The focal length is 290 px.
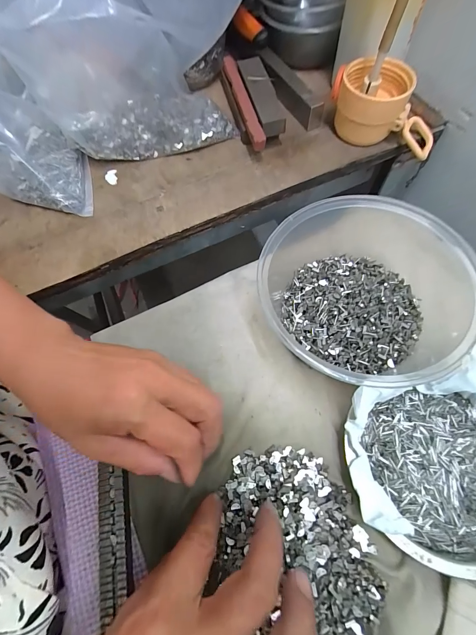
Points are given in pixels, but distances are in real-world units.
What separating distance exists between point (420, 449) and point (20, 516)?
0.254m

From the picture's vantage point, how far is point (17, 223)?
28.8 centimetres

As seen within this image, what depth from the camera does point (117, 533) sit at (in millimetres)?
196

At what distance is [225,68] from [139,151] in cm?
14.8

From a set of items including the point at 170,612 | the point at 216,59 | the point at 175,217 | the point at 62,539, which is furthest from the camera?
the point at 216,59

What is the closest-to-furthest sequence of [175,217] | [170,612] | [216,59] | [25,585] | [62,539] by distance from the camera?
[170,612]
[25,585]
[62,539]
[175,217]
[216,59]

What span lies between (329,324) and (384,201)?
0.098 meters

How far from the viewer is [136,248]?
27.1 cm

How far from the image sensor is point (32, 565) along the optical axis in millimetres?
162

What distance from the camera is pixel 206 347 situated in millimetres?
252

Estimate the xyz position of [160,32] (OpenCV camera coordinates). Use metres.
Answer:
(-0.064, -0.237, 0.243)

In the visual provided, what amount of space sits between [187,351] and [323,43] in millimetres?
361

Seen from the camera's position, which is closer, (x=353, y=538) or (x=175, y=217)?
(x=353, y=538)

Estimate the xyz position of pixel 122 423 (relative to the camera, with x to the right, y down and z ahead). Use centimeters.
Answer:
(-5.9, 5.4, 14.9)

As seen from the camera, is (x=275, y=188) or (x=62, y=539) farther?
(x=275, y=188)

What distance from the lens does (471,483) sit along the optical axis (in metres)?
0.197

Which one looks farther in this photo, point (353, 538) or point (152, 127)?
point (152, 127)

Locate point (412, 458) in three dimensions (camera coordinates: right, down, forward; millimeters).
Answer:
(124, 100, 207)

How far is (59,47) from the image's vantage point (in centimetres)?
27.8

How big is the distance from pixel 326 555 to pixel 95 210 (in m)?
0.336

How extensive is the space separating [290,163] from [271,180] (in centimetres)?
2.9

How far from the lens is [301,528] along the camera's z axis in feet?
0.611

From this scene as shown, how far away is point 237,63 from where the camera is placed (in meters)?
0.321
